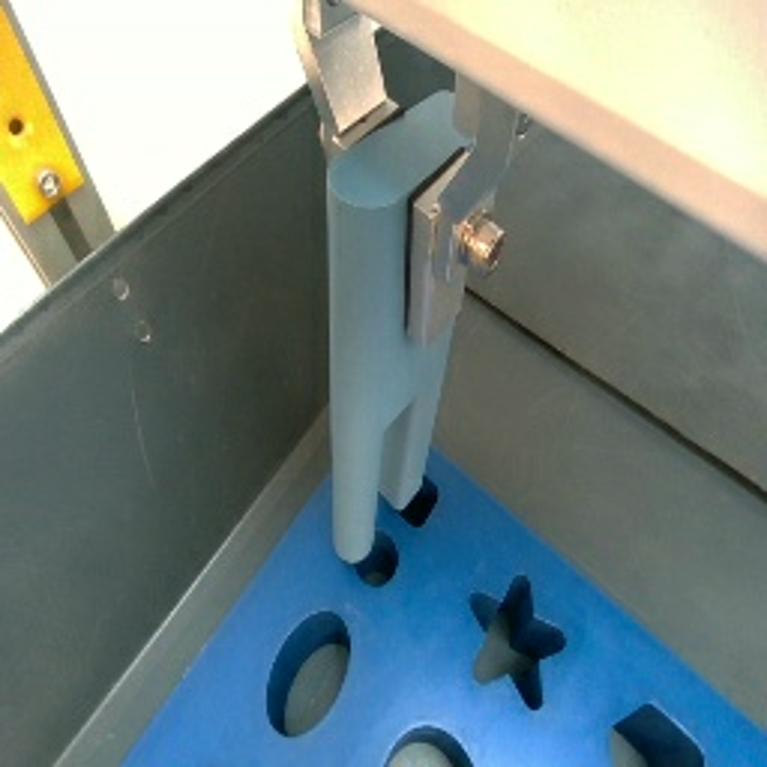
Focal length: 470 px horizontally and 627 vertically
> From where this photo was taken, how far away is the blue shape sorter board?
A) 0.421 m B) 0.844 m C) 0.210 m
C
